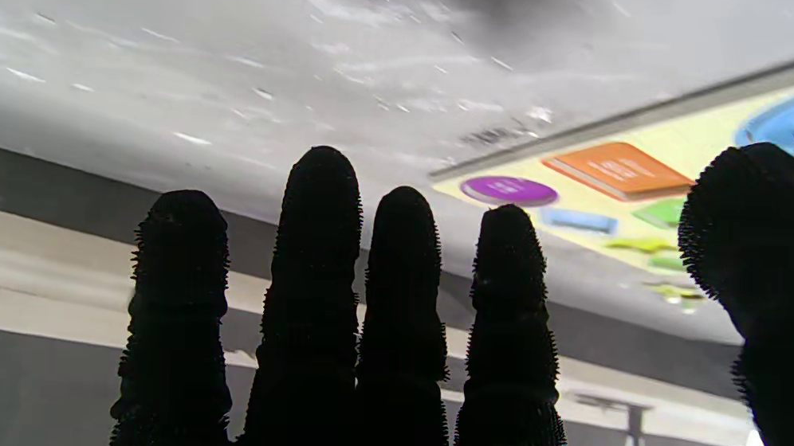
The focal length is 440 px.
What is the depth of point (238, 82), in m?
0.175
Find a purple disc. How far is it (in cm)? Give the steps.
Position in the image: (497, 190)
Endpoints: (460, 187), (557, 194)
Apparent size = √((557 - 460)² + (194 - 187)²) = 97 px
True size ≈ 4.9 cm
Distance = focal length × true size / apparent size = 440 × 4.9 / 97 = 22.2 cm
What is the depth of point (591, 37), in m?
0.112
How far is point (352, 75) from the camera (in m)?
0.154
